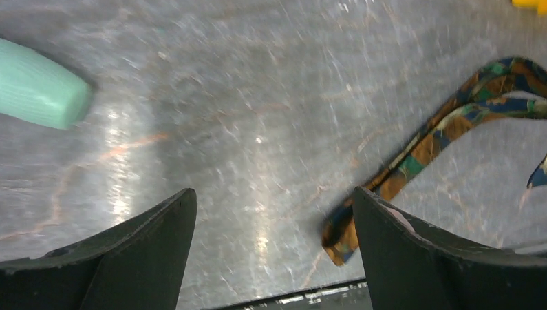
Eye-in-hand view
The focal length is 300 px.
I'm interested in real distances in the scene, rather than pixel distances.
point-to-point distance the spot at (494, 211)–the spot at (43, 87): 50.6 cm
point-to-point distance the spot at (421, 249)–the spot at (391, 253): 2.2 cm
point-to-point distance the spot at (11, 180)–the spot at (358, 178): 29.9 cm
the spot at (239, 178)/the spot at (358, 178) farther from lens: The spot at (358, 178)
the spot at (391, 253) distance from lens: 9.7 cm
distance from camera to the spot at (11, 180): 21.6 cm
